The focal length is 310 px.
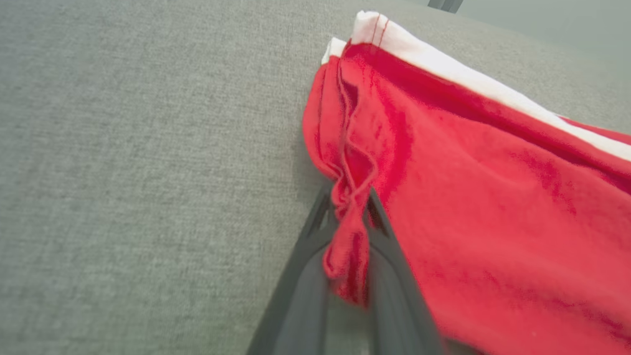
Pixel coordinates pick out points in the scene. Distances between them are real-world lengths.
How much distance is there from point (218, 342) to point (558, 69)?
322 millimetres

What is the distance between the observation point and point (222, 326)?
3.71 inches

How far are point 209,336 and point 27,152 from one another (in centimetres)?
9.6

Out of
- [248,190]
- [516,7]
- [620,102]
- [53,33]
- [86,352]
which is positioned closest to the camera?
[86,352]

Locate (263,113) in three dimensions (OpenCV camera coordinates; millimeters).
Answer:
(-24, -30, 144)

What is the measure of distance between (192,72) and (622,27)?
2.957 feet

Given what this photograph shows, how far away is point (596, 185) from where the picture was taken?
0.412 feet

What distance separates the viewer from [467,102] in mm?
144

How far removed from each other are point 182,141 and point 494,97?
0.147 meters

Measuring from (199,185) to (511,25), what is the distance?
73.5 centimetres

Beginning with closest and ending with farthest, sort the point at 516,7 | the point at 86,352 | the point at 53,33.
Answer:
the point at 86,352, the point at 53,33, the point at 516,7

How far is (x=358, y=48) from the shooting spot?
5.95 inches

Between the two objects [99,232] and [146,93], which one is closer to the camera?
[99,232]

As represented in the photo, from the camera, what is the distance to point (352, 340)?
0.097 m

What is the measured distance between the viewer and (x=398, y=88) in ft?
0.492

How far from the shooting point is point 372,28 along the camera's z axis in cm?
14.9

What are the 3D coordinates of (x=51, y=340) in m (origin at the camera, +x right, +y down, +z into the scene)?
(-0.073, 0.046, 0.085)

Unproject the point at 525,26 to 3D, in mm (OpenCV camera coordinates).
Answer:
(444, -321, 599)

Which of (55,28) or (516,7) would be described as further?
(516,7)

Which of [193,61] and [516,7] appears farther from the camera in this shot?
[516,7]

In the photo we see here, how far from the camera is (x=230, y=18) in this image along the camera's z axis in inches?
7.25

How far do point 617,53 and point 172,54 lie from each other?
95.3cm

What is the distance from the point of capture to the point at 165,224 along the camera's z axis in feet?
0.353
